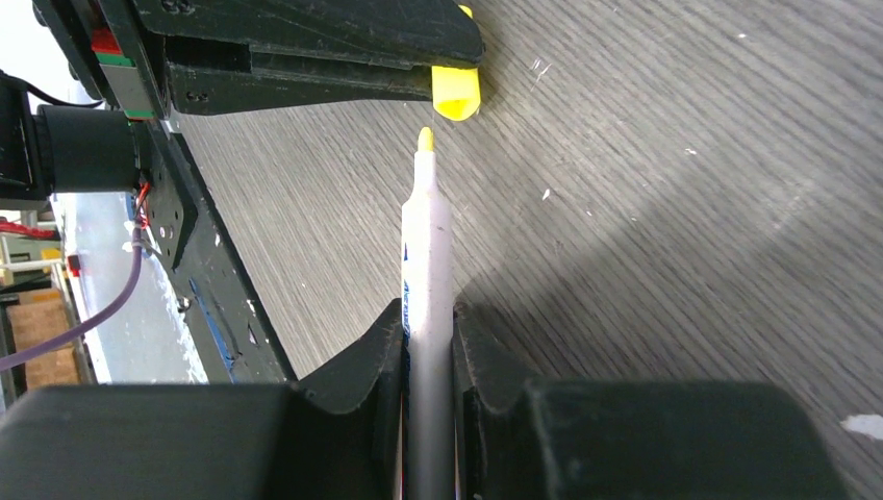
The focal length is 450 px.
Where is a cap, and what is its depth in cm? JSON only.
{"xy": [456, 94], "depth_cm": 12.2}
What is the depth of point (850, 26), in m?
0.078
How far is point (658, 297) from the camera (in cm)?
10.6
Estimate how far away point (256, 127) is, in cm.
23.7
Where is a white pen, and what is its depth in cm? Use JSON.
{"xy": [427, 260], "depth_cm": 10.8}
